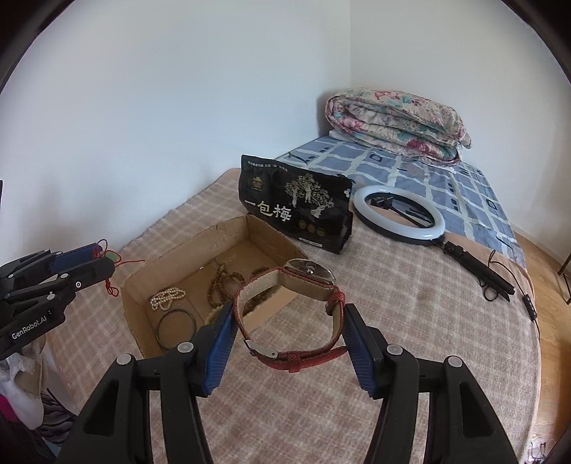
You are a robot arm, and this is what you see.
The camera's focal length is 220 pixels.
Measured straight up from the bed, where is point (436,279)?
0.0 cm
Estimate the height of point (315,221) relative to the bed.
5.2 cm
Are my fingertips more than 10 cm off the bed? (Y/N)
Y
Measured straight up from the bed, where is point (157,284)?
2.3 cm
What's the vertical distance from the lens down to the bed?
28.5 cm
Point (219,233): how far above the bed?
4.5 cm
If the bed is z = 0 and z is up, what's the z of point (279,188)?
8.9 cm
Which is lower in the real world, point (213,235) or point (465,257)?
point (465,257)
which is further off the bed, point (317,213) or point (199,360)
point (199,360)
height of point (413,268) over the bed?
0.0 cm
